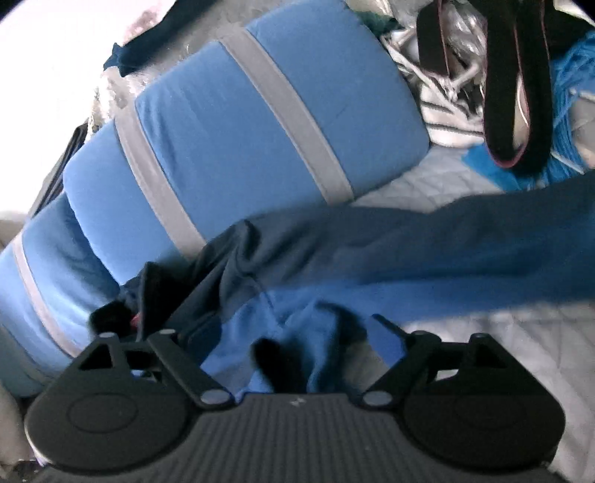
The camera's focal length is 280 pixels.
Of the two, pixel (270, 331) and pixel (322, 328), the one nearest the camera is pixel (322, 328).
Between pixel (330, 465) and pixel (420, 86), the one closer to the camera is pixel (330, 465).
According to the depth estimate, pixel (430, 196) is 323 mm from the camera.
